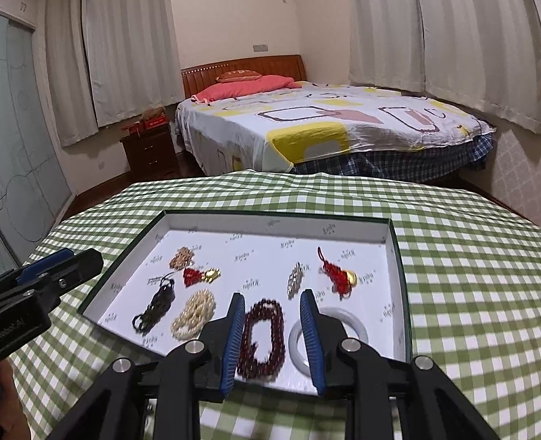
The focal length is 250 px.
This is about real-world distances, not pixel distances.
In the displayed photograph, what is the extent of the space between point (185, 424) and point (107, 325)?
260 millimetres

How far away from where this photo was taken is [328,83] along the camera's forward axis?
225.4cm

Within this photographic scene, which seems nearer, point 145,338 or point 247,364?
point 247,364

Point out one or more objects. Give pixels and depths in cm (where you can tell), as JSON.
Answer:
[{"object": "white bangle", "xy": [352, 320]}, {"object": "tablecloth", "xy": [479, 269], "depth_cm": 22.2}, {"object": "tray", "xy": [279, 221], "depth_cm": 31.7}, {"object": "dark red beads", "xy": [263, 338], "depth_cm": 20.2}, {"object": "pearl necklace", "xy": [195, 313]}]

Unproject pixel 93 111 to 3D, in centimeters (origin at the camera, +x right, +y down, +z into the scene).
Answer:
(-165.0, -105.8, 168.8)

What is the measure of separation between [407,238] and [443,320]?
0.132 metres

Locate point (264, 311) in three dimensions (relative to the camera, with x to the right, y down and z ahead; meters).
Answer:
(-0.006, 0.086, 0.220)

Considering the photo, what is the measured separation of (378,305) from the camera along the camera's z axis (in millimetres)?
214

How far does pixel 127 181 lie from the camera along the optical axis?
2.101 meters

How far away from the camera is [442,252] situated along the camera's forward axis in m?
0.260

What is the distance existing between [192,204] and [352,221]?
28.9cm

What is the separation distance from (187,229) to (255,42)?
106.89 inches

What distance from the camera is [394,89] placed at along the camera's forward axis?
1.500 m

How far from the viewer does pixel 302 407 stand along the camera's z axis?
0.145 metres

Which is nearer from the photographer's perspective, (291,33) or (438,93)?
(438,93)

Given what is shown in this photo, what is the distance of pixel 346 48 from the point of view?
5.975 ft

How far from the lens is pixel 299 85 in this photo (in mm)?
2057

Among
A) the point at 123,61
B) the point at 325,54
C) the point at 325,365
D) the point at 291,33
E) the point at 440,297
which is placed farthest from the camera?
the point at 291,33
